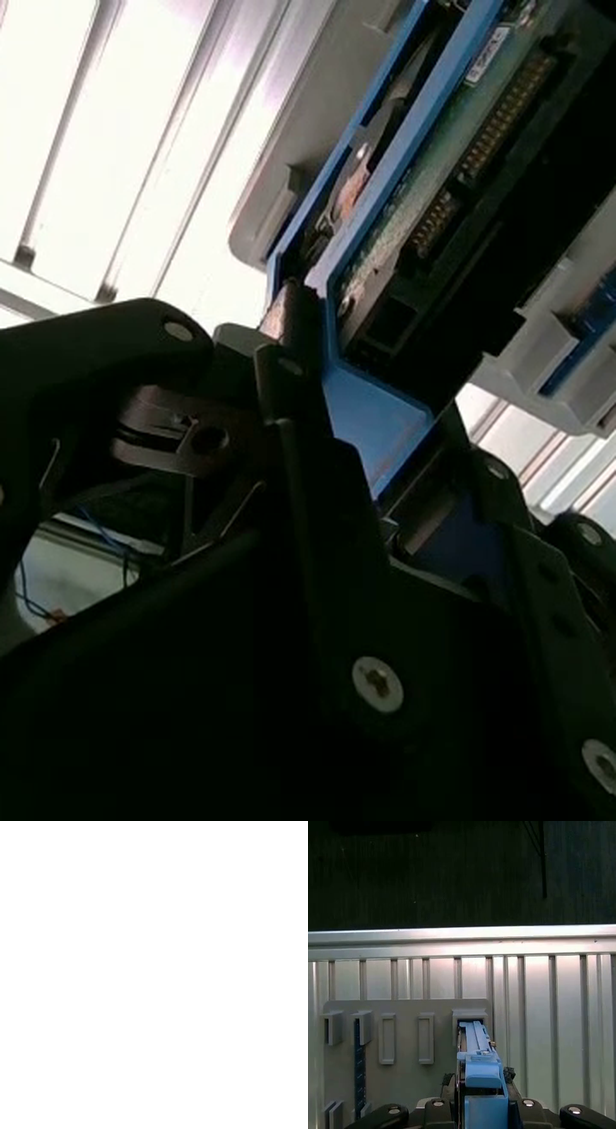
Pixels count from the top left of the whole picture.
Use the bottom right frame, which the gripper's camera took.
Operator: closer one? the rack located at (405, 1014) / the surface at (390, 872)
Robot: the rack located at (405, 1014)
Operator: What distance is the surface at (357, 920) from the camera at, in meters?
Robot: 1.129 meters
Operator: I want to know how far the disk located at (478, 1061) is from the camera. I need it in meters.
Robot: 0.136 meters
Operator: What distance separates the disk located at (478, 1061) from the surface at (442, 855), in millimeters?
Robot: 1160 millimeters
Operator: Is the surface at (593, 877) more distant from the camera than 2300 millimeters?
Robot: no
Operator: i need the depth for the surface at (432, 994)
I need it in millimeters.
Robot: 316 millimeters
